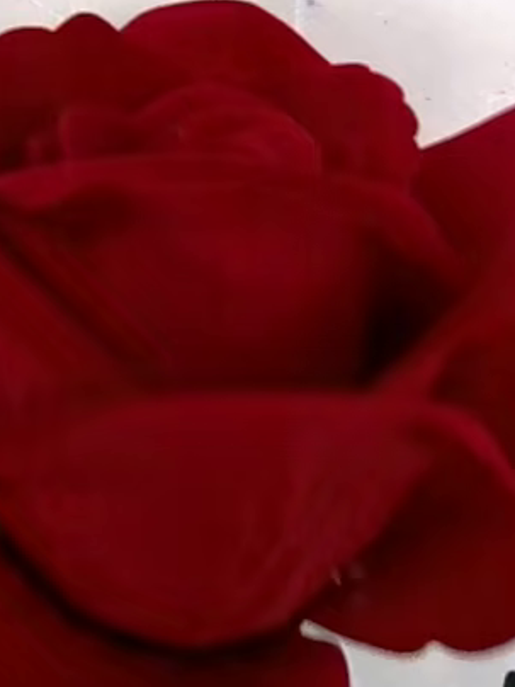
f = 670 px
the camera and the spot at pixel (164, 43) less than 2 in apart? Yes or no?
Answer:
no
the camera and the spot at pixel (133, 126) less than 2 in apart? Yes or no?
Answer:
no
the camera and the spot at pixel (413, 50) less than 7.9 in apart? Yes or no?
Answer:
yes
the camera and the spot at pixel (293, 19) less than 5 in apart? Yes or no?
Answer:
yes
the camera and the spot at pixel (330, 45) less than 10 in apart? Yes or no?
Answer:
yes
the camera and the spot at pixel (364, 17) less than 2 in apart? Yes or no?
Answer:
no
